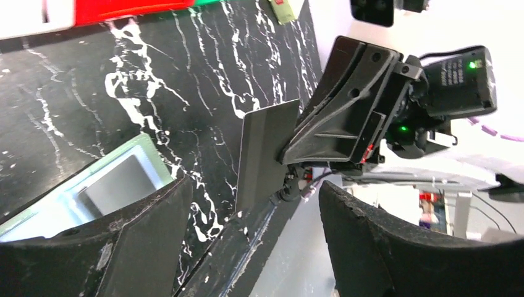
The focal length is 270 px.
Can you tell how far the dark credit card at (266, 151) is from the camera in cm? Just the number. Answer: 19.5
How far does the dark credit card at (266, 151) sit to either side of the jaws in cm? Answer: 0.9 right
